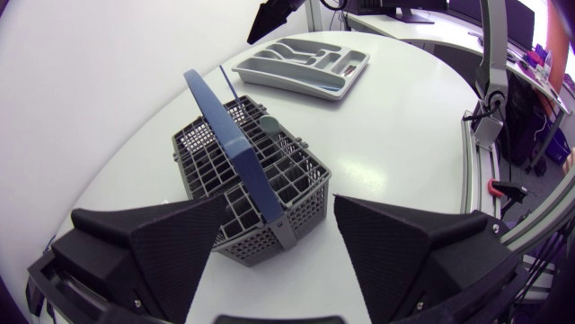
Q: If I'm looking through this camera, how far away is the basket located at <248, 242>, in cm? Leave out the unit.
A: 19.9
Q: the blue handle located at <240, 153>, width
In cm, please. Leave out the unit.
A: 1.5
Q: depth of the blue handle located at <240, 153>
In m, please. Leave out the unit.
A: 0.127
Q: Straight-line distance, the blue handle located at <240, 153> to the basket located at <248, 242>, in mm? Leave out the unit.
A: 122
